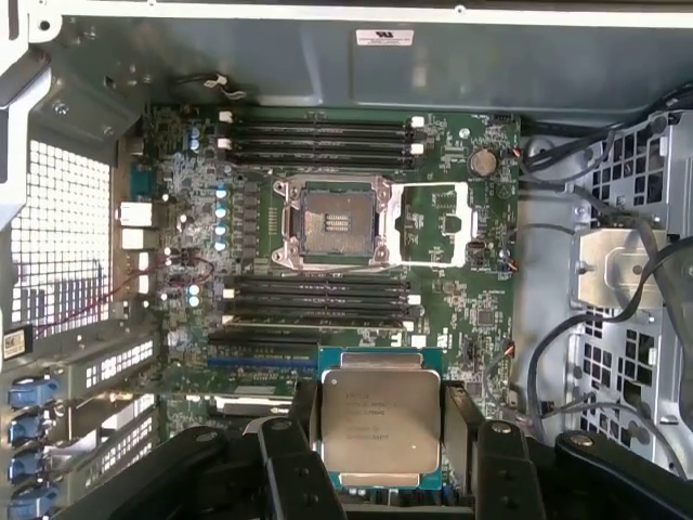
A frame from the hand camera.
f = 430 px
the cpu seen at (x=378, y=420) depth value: 15.4 cm
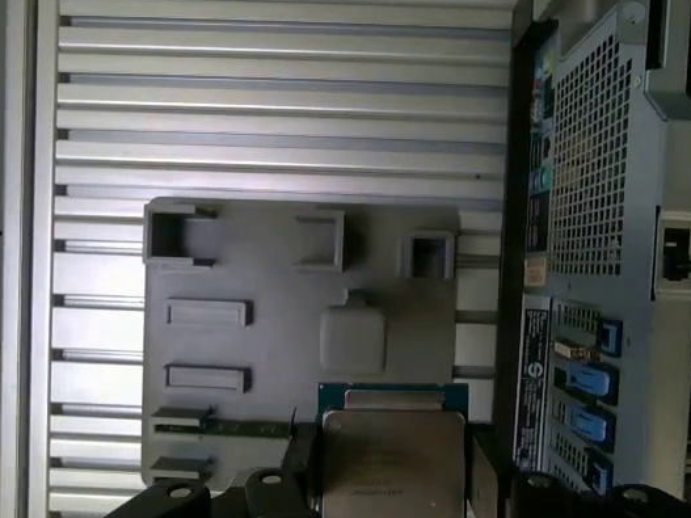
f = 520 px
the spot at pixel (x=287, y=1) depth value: 37.1 cm
